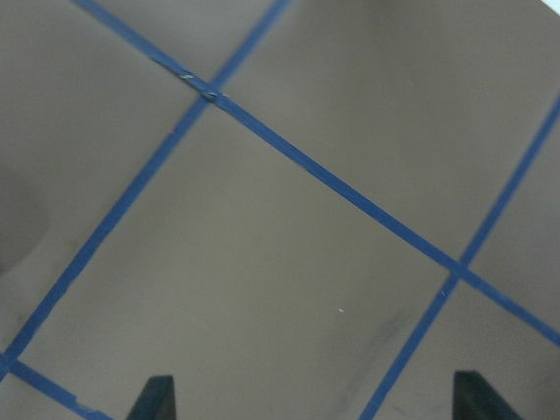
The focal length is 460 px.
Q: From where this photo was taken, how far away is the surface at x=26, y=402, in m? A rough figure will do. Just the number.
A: 0.34
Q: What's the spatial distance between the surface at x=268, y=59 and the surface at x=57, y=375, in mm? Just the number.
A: 294
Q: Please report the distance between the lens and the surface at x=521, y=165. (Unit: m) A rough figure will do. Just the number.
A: 0.37
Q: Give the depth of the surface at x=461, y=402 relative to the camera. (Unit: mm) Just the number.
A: 138
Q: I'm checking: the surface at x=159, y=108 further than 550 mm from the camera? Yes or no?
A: no
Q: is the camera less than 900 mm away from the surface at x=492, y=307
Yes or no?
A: yes
